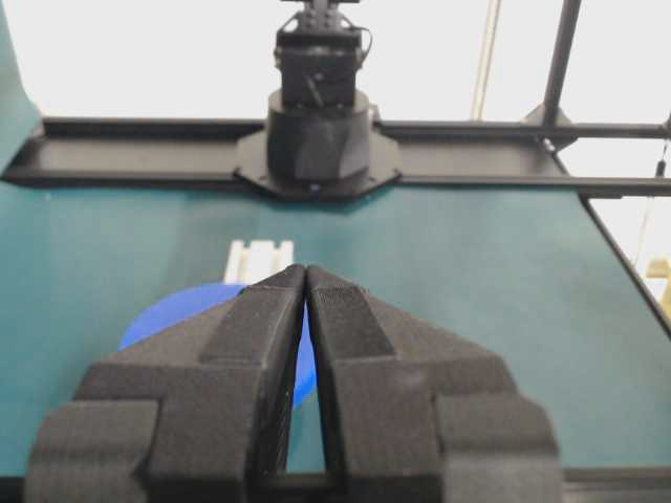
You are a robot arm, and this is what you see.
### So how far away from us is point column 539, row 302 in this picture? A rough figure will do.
64 centimetres.

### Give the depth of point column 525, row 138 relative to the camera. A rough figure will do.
The depth is 100 centimetres.

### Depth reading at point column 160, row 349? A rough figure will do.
Maybe 10 centimetres.

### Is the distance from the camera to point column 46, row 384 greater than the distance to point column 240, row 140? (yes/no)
no

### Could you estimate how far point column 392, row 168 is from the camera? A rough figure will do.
Somewhere near 87 centimetres.

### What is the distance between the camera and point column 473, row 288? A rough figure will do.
66 centimetres or so.

